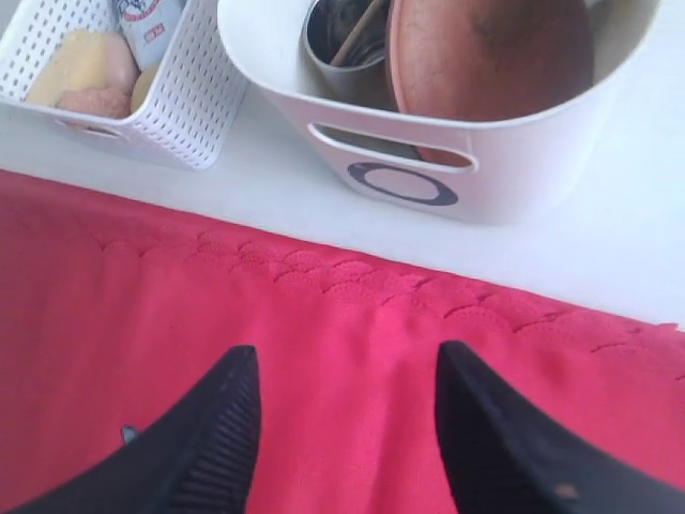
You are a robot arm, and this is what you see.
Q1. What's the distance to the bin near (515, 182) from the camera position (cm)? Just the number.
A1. 23.5

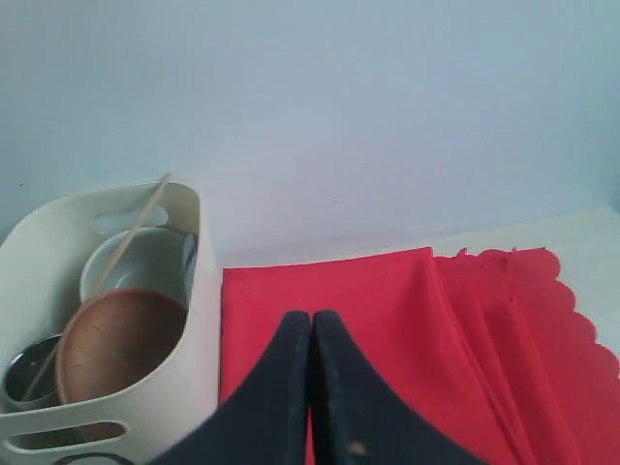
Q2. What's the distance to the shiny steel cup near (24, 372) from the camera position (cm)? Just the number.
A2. 39.7

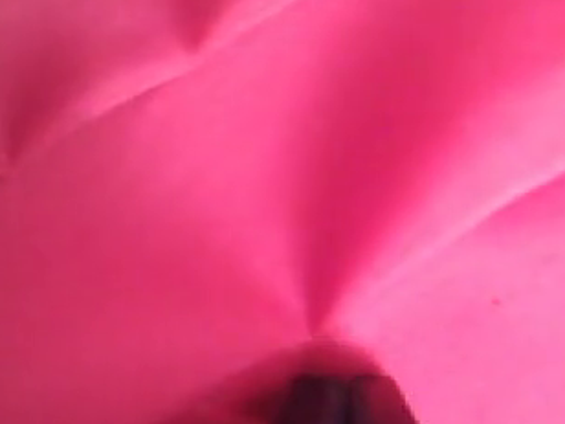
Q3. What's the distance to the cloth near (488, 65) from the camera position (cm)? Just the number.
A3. 11.2

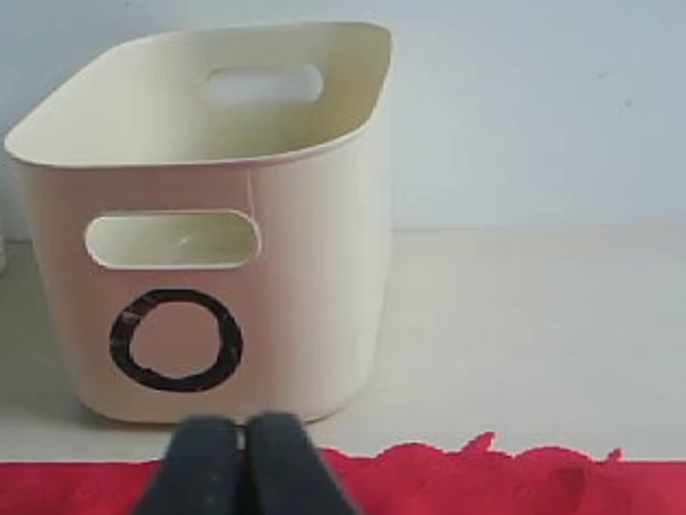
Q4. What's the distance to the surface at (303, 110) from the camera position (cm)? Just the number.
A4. 68.2

